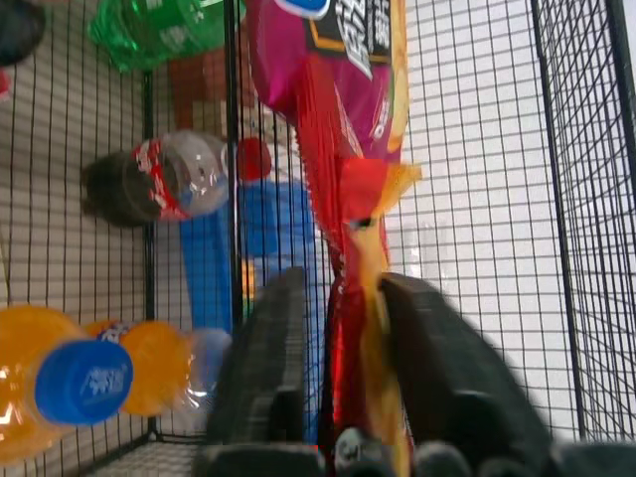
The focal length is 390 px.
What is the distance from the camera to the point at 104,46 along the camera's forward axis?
0.324m

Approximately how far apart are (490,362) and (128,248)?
32.8 cm

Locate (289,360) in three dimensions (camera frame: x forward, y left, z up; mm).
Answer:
(65, 4, -20)

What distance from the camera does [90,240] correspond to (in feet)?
0.991

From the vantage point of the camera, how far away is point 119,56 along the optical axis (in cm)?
33.0

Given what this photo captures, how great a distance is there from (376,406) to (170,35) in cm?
32.5

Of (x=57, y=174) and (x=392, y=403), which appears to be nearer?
(x=392, y=403)

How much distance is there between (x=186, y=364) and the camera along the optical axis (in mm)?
247

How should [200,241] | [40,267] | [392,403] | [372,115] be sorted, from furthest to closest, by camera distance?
[200,241] > [40,267] > [372,115] > [392,403]

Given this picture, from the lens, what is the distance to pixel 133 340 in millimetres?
255

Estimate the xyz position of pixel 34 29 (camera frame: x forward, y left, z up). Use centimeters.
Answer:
(15.9, 11.4, 8.6)

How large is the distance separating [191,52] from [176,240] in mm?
171

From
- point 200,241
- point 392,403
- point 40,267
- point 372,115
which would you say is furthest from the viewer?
point 200,241

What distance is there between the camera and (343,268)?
9.8 centimetres

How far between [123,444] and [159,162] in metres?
0.222

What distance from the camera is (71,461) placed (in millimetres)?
266

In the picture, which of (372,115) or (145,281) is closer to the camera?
(372,115)

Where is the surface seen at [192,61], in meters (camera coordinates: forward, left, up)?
(0.380, 0.117, 0.175)

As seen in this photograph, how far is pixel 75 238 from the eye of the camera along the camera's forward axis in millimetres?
290

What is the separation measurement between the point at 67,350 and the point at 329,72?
0.134 m

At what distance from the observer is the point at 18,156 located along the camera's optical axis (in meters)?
0.262

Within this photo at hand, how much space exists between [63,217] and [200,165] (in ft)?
0.358
